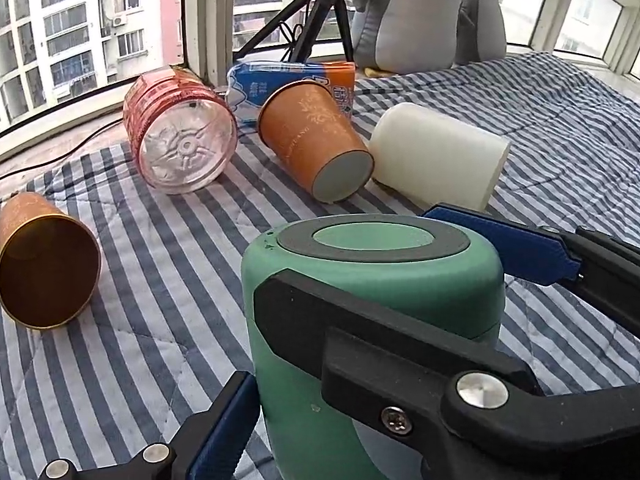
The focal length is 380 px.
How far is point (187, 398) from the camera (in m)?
0.172
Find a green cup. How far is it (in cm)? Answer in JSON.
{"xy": [356, 479], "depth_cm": 9.3}
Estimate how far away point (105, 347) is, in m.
0.177
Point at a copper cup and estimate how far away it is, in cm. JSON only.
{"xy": [302, 120], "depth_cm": 25.7}
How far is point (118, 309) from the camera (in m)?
0.194
